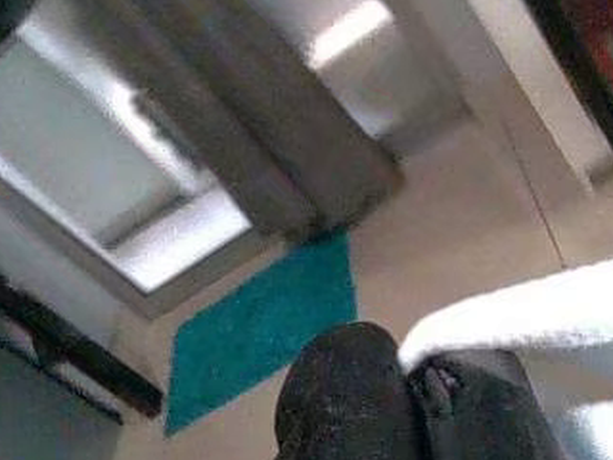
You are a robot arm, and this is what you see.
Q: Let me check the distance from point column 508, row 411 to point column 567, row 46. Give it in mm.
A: 623 mm.
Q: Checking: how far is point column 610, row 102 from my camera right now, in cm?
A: 66.8 cm.
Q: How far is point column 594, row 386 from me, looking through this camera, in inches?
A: 3.4 in.
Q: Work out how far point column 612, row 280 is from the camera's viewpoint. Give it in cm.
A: 8.2 cm.
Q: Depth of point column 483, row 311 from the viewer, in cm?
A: 8.5 cm.
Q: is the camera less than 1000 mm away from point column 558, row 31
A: Yep.
